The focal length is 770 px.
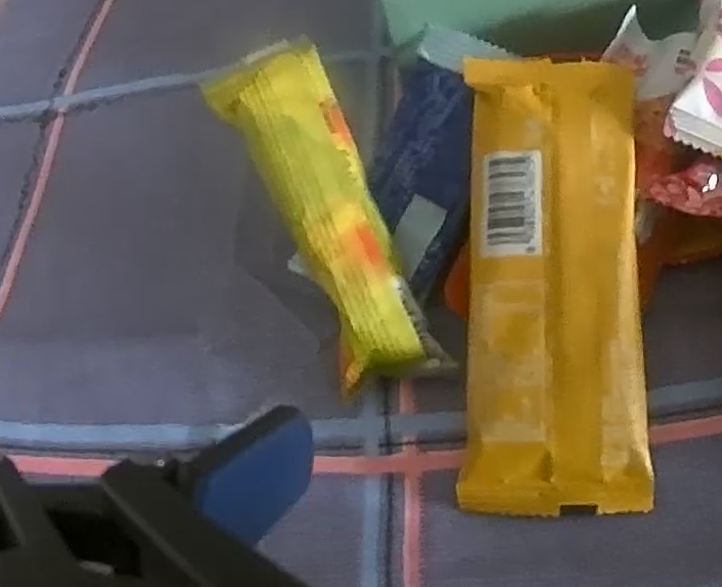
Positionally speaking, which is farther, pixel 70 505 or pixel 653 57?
pixel 653 57

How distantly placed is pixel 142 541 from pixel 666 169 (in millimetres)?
179

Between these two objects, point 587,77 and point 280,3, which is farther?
point 280,3

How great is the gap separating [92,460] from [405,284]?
0.398 ft

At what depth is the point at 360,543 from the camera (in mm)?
208

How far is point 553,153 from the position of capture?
21.0cm

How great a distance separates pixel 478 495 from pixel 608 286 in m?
0.067

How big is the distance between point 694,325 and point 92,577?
19.4 cm

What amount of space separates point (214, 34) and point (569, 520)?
265 millimetres

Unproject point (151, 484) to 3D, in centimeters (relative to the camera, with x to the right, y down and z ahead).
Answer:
(-2.8, 2.4, 9.4)

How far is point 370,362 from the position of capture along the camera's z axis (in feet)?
0.723

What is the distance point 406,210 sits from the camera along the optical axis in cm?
24.2

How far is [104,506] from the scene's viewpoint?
9.2cm

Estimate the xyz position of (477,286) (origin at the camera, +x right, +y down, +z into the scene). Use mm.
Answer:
(32, -2, 210)

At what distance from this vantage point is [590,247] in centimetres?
20.0

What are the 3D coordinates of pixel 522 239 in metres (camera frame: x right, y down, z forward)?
(0.044, -0.015, 0.206)

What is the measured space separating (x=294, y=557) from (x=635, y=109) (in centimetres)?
16.6

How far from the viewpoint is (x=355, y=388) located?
23.0 centimetres

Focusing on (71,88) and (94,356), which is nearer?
(94,356)

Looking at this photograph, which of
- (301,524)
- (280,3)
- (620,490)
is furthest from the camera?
(280,3)

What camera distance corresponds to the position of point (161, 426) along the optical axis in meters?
0.243

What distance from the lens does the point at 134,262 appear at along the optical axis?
0.281 meters

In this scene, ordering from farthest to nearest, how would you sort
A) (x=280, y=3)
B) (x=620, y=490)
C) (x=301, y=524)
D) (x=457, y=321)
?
1. (x=280, y=3)
2. (x=457, y=321)
3. (x=301, y=524)
4. (x=620, y=490)
